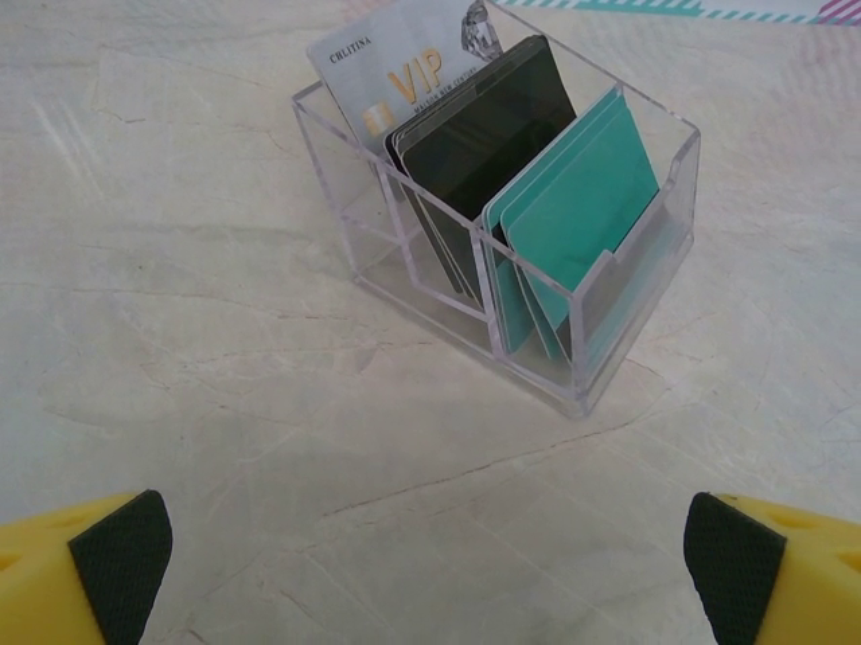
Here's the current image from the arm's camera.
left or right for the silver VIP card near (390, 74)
left
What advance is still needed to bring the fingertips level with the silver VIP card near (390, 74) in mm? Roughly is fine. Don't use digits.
one hundred twenty-one millimetres
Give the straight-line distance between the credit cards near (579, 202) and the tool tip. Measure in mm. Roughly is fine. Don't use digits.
one hundred fourteen millimetres
